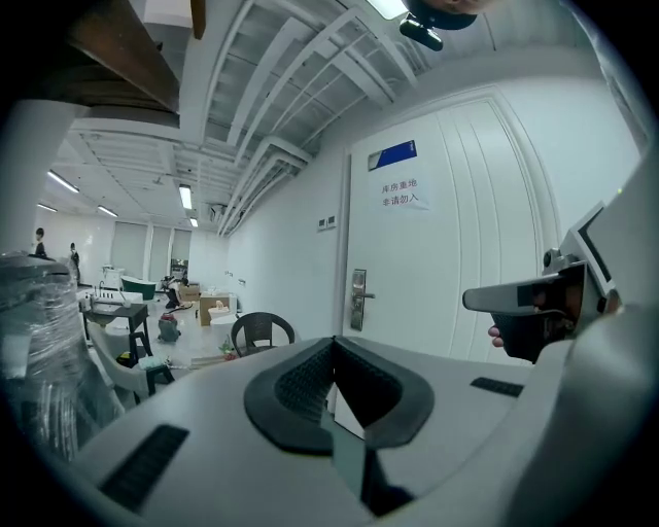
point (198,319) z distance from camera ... 9.5 ft
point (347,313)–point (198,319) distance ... 13.1 ft
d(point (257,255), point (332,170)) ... 5.8 ft
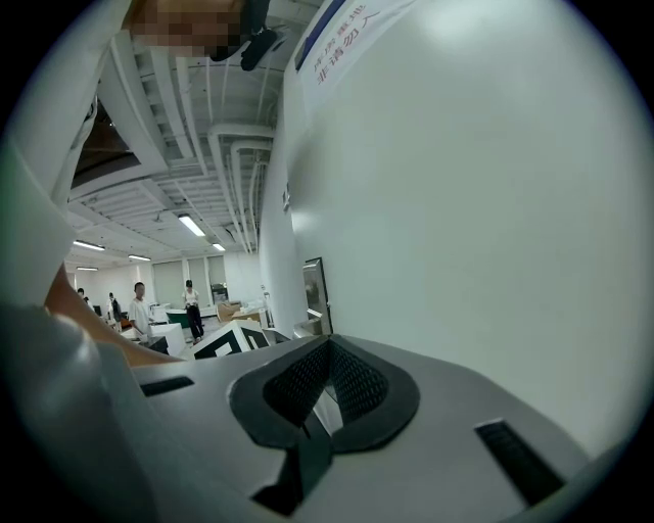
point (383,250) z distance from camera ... 0.5 ft
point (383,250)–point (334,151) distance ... 0.5 ft
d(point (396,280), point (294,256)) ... 1.9 ft
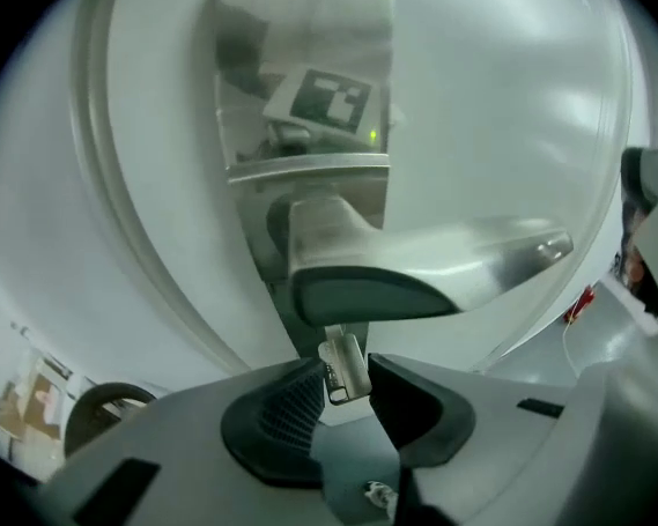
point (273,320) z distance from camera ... 0.4 ft
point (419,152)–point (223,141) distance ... 0.3 ft
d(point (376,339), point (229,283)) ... 0.5 ft
